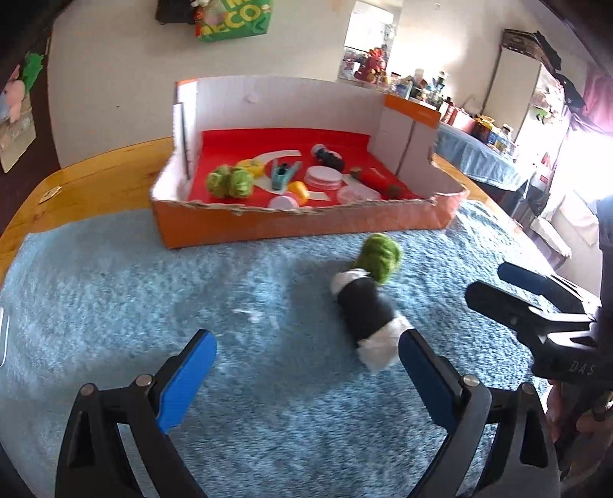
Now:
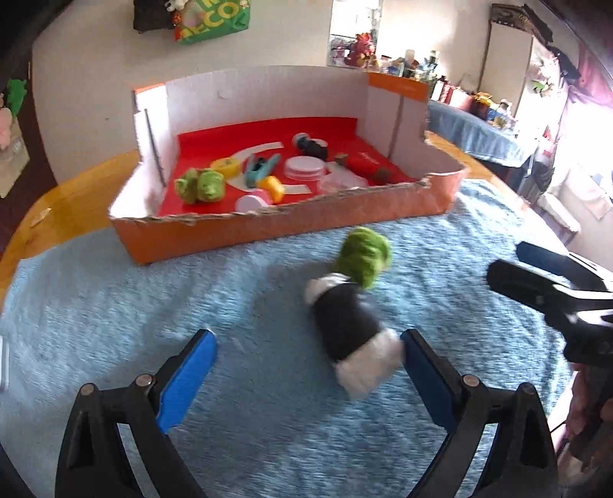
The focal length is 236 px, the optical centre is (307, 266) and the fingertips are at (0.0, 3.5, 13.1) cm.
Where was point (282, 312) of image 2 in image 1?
[310, 298]
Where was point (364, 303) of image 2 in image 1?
[382, 294]
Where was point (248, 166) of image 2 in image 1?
[273, 170]
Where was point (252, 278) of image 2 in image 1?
[284, 268]
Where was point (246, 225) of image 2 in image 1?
[277, 222]
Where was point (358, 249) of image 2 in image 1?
[377, 251]
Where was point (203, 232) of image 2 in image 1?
[239, 224]
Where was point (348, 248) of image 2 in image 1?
[368, 249]
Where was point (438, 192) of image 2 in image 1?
[440, 210]
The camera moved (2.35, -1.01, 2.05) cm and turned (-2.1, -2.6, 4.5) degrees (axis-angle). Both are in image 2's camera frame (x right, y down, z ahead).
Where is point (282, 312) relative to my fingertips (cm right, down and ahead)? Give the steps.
Match in image 1: (310, 298)
Lens distortion: small
With the camera's turn undone = (310, 298) rotated by (2.1, 2.6, -4.5) degrees = (323, 289)
Parallax in x = 323 − 282 = 41 px
Pixels from centre = 323 − 307 = 16 px
Depth = (focal length × move right − pixels from centre × move ahead) / parallax = (236 × 2.35 − 16 × 2.05) / 41 = (554.6 − 32.8) / 41 = 521.8 / 41 = 12.7 cm
Right of the camera = (x − centre x) × depth / focal length = (282 − 307) × 12.7 / 236 = -1.3 cm
Down from the camera = (y − centre y) × depth / focal length = (312 − 266) × 12.7 / 236 = 2.5 cm
From the fingertips = (right, down, depth) − fingertips = (-1.3, 2.5, 12.7) − (0.0, 3.5, 13.1) = (-1.3, -1.0, -0.4) cm
Between the fingers? yes
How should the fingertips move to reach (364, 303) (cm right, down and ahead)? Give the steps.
Match in image 1: (382, 294)
Lens distortion: too large to triangulate
Depth ≈ 11.2 cm
Right of the camera = (x − centre x) × depth / focal length = (364 − 307) × 11.2 / 236 = 2.7 cm
Down from the camera = (y − centre y) × depth / focal length = (303 − 266) × 11.2 / 236 = 1.8 cm
From the fingertips = (right, down, depth) − fingertips = (2.7, 1.8, 11.2) − (0.0, 3.5, 13.1) = (2.7, -1.7, -1.9) cm
Between the fingers? no
